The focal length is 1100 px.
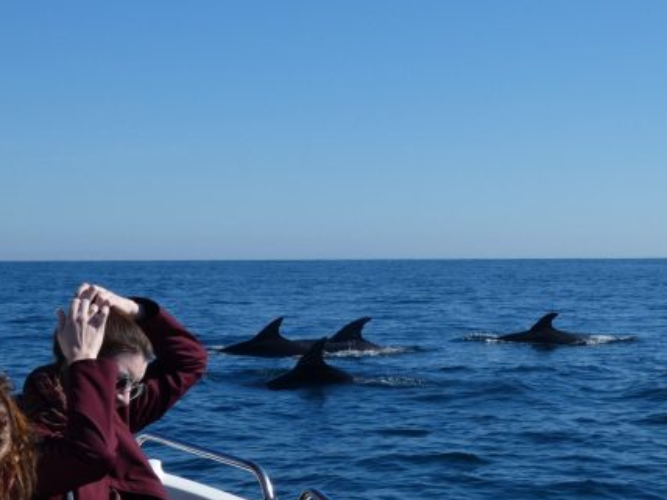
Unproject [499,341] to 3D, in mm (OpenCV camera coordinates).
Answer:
(4741, 2628, 31382)

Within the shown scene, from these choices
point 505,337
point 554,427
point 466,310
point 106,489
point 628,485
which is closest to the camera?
point 106,489

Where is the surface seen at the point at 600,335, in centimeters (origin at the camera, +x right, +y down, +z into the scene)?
(822, 264, 3373)

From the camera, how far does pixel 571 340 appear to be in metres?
31.0

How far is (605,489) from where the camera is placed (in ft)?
38.6

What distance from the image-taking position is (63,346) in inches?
119

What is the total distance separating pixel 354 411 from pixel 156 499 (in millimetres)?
14165

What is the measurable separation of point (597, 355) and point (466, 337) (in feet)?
21.0

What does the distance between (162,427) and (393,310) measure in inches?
1440

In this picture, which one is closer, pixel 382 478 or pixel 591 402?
pixel 382 478

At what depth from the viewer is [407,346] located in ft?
98.3

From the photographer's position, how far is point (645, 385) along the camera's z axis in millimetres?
20838

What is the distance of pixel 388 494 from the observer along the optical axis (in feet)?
38.1

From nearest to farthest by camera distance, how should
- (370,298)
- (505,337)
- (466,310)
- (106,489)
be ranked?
(106,489), (505,337), (466,310), (370,298)

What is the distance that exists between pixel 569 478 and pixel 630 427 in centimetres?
395

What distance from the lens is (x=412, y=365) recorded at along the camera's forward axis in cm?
2513

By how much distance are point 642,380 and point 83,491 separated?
19749mm

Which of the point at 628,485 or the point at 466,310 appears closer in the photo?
the point at 628,485

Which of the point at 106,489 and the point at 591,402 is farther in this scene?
the point at 591,402

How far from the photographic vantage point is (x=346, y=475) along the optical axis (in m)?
12.6

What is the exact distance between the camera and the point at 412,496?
11.5 metres

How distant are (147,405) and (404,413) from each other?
13715 millimetres

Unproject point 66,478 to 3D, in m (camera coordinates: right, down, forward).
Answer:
(-0.72, 0.62, 3.00)
